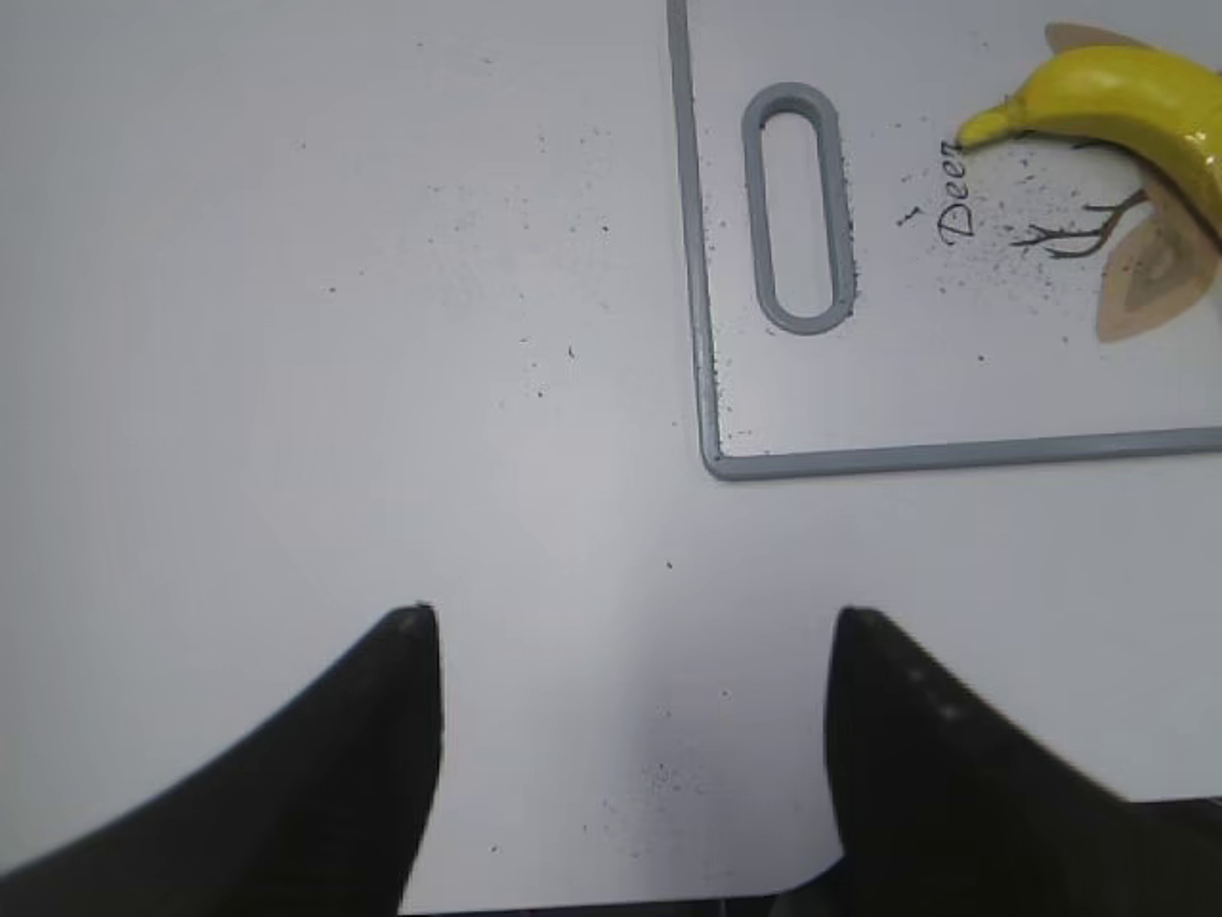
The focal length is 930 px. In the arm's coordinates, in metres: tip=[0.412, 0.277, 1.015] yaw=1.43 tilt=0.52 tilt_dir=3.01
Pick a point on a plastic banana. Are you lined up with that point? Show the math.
Plastic banana: pixel (1142, 100)
Where the gripper would land: (625, 613)
Gap right in the picture ~ 0.196 m
Gap up in the picture ~ 0.197 m
Picture right, in the arm's axes = (cos(yaw), sin(yaw)) = (cos(1.43), sin(1.43)) = (0.140, 0.990)
Picture up, in the arm's axes = (-sin(yaw), cos(yaw)) = (-0.990, 0.140)
Move = gap right * picture right + gap up * picture up = 0.196 * (0.140, 0.990) + 0.197 * (-0.990, 0.140) = (-0.168, 0.222) m
Goal = tip + move = (0.412, 0.277) + (-0.168, 0.222) = (0.244, 0.499) m
Distance to move = sqrt((-0.168)**2 + 0.222**2) = 0.278 m
Lined up (within 0.02 m)? 0.278 >= 0.02, so no
